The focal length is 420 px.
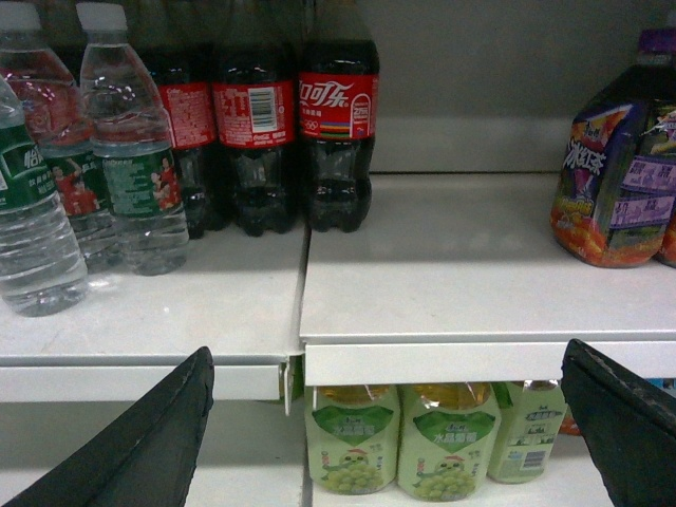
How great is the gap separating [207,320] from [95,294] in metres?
0.115

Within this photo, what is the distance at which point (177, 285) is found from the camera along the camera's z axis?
386 mm

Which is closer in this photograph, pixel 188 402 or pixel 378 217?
pixel 188 402

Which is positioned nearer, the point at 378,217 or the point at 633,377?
the point at 633,377

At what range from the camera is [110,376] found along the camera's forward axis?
1.006 ft

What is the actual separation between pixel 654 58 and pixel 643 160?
0.278 ft

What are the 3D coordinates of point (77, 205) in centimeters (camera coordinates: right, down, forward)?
(-23.4, -5.0, 36.6)

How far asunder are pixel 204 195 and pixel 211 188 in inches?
0.43

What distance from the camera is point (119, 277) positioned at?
0.397 meters

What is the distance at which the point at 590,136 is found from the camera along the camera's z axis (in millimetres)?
370

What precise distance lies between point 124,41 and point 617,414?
15.42 inches

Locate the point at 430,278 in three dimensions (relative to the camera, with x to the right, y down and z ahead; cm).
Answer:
(7.7, 1.4, 38.0)

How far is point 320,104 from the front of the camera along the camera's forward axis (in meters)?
0.390

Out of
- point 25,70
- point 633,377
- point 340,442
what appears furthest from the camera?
point 340,442

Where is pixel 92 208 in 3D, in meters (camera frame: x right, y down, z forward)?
(-0.226, -0.049, 0.375)

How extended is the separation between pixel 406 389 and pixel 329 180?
0.218 metres

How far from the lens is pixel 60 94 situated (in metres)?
0.334

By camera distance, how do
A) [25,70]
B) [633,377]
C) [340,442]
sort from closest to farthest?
[633,377] → [25,70] → [340,442]

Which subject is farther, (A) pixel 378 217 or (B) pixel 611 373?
(A) pixel 378 217

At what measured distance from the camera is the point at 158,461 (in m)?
0.075

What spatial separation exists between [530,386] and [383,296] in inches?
6.15

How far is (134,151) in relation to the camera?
34.0cm

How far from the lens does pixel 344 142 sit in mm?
408
